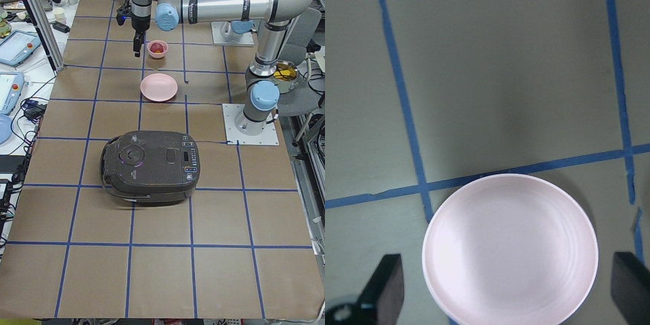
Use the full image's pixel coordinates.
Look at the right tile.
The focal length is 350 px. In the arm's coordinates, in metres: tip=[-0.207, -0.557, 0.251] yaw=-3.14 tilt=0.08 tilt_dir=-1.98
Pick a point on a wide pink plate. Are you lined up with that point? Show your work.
Wide pink plate: pixel (509, 253)
Spot straight below the gripper: (490, 186)
Gap right in the picture ~ 0.023 m
Gap up in the picture ~ -0.084 m
Picture right, in the arm's axes = (cos(yaw), sin(yaw)) = (cos(-3.14), sin(-3.14)) = (-1.000, -0.002)
Picture up, in the arm's axes = (-sin(yaw), cos(yaw)) = (0.002, -1.000)
Move = gap right * picture right + gap up * picture up = 0.023 * (-1.000, -0.002) + (-0.084) * (0.002, -1.000) = (-0.023, 0.084) m
New position = tip + move = (-0.207, -0.557) + (-0.023, 0.084) = (-0.230, -0.473) m
Distance to move = sqrt((-0.023)**2 + 0.084**2) = 0.087 m
Lined up (within 0.02 m)? 0.087 >= 0.02, so no
